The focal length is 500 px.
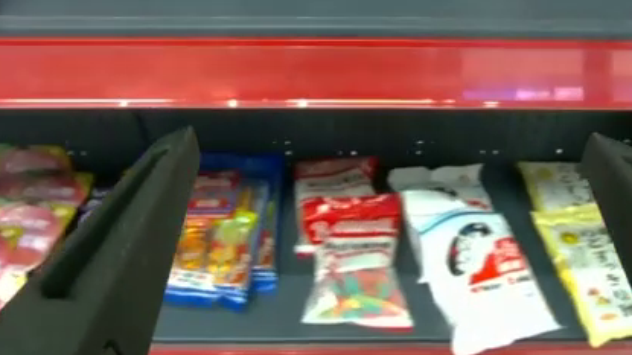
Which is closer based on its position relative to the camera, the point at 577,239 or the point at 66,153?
the point at 577,239

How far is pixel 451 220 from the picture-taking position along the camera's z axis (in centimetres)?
58.7

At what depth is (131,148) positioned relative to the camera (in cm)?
73.0

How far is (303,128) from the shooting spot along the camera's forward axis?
0.704 metres

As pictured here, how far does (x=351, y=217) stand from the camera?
63.8cm

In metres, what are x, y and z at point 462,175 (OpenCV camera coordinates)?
(0.209, -0.002, 0.705)

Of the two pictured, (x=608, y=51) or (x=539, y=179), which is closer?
(x=608, y=51)

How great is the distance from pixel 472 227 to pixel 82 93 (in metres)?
0.442

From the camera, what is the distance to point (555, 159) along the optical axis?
722mm

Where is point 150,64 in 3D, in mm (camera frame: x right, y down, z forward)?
(-91, -62, 282)

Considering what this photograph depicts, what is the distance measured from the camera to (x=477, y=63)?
269 millimetres

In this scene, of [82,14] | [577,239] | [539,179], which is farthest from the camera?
[539,179]

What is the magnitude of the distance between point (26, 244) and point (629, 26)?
685 mm

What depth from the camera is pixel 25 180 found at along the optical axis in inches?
28.73

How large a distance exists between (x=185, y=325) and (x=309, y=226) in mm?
184

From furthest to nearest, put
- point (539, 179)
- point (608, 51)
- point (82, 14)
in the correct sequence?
point (539, 179)
point (82, 14)
point (608, 51)

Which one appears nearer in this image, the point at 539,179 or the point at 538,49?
the point at 538,49

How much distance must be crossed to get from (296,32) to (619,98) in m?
0.185

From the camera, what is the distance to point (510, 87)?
27.2 centimetres

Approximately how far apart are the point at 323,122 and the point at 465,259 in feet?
0.878

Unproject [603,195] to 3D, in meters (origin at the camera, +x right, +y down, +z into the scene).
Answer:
(0.066, 0.004, 0.111)

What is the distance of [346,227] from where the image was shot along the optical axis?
629 millimetres

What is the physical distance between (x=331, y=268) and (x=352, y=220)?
72 mm
